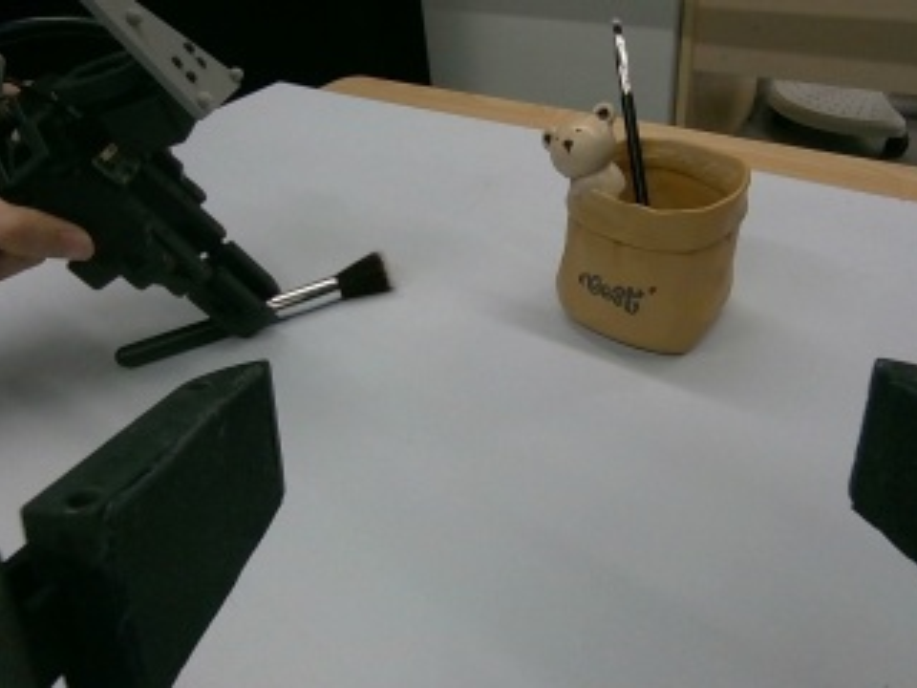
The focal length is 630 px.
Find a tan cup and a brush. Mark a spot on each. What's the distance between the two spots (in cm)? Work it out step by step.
Tan cup: at (646, 262), depth ~ 26.1 cm
Brush: at (359, 279), depth ~ 34.8 cm
Offset in the image plane ~ 14.1 cm
Depth offset = 34.8 - 26.1 = 8.7 cm
Distance = sqrt(offset in the image plane**2 + depth offset**2) = sqrt(14.1**2 + 8.7**2) = 16.6 cm
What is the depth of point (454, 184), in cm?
44.9
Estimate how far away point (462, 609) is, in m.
0.208
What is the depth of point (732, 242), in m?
0.268
